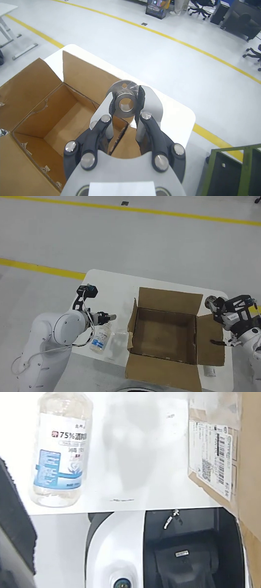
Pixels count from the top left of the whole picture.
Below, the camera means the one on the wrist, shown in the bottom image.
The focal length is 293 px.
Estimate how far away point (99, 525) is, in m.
0.828
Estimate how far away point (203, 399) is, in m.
0.380
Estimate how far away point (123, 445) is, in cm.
43.4
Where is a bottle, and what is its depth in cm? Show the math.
Location: (63, 435)
Edges: (35, 433), (90, 439)
Size in the image = √((90 - 35)² + (439 - 433)²) = 55 px
Physical size ≈ 6.9 cm
Depth = focal length · physical size / size in the image = 293 · 6.9 / 55 = 36.8 cm
